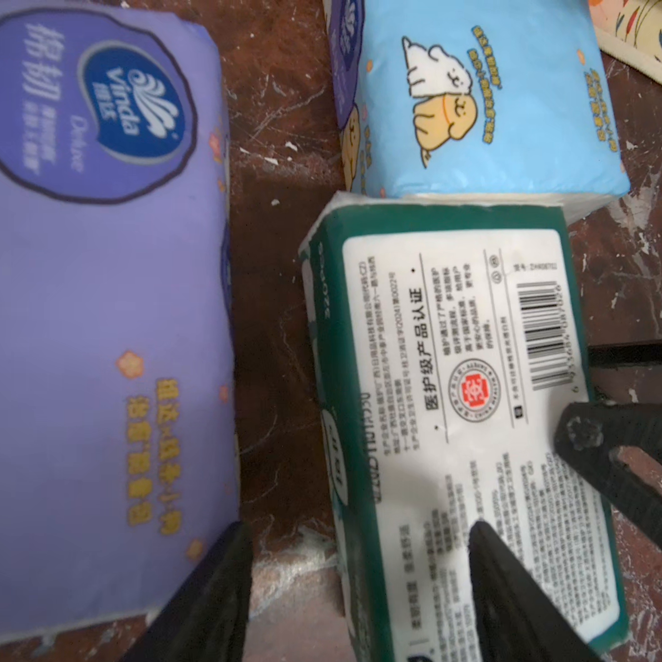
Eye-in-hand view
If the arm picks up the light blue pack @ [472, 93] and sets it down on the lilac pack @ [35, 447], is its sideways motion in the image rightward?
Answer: no
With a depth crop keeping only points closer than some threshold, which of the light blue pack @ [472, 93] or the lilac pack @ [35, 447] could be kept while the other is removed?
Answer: the lilac pack
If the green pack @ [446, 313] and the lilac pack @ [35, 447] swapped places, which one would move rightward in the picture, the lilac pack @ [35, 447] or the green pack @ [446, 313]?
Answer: the lilac pack
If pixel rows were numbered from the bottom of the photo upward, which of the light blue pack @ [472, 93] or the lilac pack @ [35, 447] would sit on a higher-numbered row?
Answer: the light blue pack
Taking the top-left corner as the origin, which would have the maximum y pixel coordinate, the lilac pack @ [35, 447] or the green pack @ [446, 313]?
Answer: the lilac pack
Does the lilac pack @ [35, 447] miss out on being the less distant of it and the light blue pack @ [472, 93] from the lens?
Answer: no
